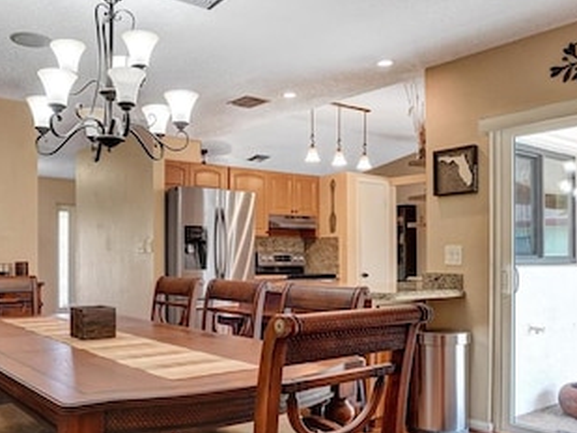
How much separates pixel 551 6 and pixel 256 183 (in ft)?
12.6

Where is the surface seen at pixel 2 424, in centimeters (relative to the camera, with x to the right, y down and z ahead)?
(-107, 78, 204)

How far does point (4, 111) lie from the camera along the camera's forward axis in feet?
15.2

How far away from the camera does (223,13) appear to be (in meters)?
3.20

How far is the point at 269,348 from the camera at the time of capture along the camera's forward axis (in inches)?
44.5

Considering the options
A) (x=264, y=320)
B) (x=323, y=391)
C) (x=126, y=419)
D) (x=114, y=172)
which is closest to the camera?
(x=126, y=419)

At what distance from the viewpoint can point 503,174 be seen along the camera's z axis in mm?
3781

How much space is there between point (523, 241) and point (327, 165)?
4319 millimetres

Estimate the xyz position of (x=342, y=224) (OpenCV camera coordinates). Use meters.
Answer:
(0.62, 0.11, 6.95)

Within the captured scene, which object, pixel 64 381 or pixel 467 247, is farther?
pixel 467 247

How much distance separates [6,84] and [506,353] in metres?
4.01

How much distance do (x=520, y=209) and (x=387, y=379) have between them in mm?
2795

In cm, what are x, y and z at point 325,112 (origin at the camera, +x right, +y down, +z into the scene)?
(36, -106, 608)

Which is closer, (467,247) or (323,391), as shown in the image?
(323,391)

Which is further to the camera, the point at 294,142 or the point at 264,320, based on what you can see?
the point at 294,142

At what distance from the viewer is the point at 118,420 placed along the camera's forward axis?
1.36 meters

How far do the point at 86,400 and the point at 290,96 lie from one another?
384 cm

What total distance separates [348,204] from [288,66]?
9.87 ft

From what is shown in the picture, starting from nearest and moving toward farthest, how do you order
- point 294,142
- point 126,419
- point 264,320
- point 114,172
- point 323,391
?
point 126,419
point 323,391
point 264,320
point 114,172
point 294,142

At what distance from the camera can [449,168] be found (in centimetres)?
405

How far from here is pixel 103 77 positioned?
13.0 ft

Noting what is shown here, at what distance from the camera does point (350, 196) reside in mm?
6904

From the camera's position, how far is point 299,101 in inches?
198
